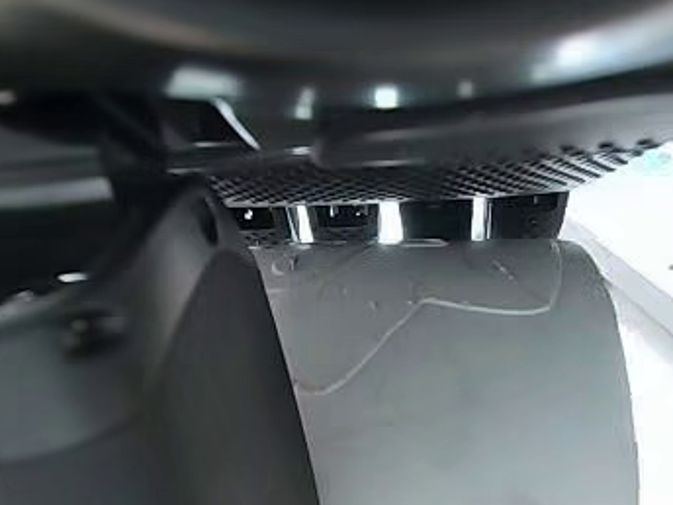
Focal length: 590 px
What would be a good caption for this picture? A close-up of dark, shiny parts above a smooth grey surface.
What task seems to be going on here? The view is too close up to tell what task is being done.
Depth estimate for the point located at <472, 431>, please. Use a full sentence. The distance from the camera to the point located at <472, 431> is 0.084 meters.
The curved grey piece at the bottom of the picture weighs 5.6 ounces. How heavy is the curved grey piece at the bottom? 5.6 ounces
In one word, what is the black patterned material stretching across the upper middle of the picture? Mesh
